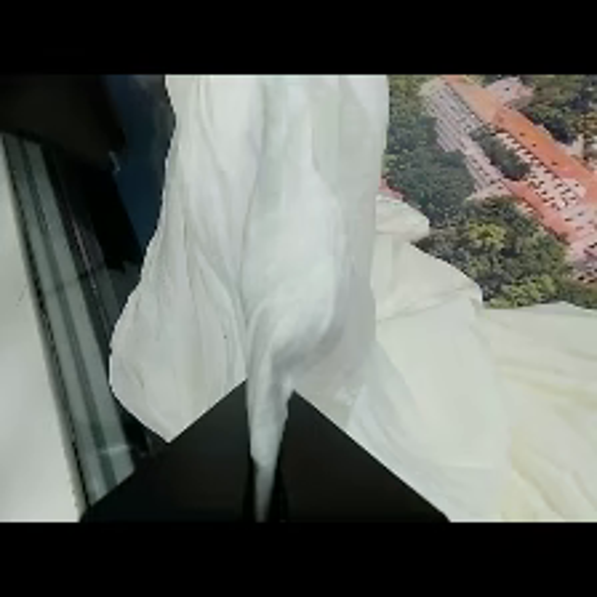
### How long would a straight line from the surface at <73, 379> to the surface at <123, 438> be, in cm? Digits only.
7.9

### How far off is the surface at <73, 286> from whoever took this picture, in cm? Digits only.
56.1

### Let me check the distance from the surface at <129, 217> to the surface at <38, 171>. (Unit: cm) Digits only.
15.8

